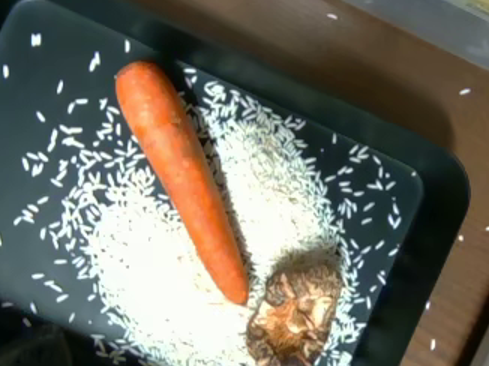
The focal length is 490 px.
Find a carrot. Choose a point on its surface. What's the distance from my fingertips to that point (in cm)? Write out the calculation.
Where the fingertips would meet: at (294, 350), depth ≈ 9.5 cm
Carrot: at (149, 99), depth ≈ 23.8 cm
Forward = object depth − fingertip depth = 23.8 − 9.5 = 14.3 cm
Right of the fingertips ≈ -7.3 cm
Down from the fingertips ≈ -7.2 cm
Total distance = √(forward² + right² + down²) = √(14.3² + (-7.3)² + (-7.2)²) = 17.6 cm
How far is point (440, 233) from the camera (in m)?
0.260
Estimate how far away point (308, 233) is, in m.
0.273
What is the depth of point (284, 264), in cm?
27.1
